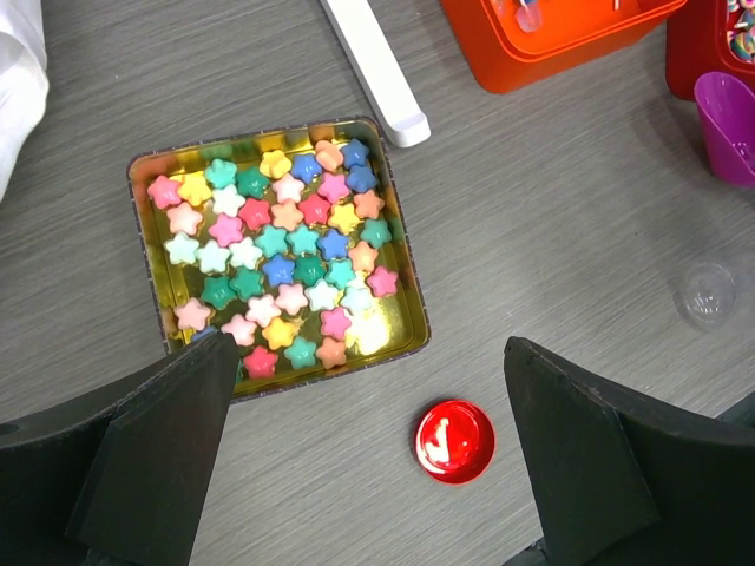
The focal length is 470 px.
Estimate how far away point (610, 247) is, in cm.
40.8
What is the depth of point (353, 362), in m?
0.341
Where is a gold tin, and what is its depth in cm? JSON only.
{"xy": [389, 333], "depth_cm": 35.5}
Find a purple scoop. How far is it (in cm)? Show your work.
Position in the image: (724, 99)
Opposite edges: (724, 73), (724, 179)
Size in pixels = 179 - 73 = 106 px
Physical size ≈ 8.9 cm
Distance from the camera = focal length × physical size / size in pixels = 470 × 8.9 / 106 = 39.5 cm
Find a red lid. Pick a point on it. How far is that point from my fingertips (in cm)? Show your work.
Where the fingertips would meet: pixel (368, 342), depth ≈ 14.9 cm
Red lid: pixel (454, 433), depth ≈ 36.6 cm
Ahead = object depth - fingertip depth = 36.6 - 14.9 = 21.7 cm
Right of the fingertips ≈ 6.4 cm
Down from the fingertips ≈ 9.9 cm
Total distance = √(ahead² + right² + down²) = √(21.7² + 6.4² + 9.9²) = 24.7 cm
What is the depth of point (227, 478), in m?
0.338
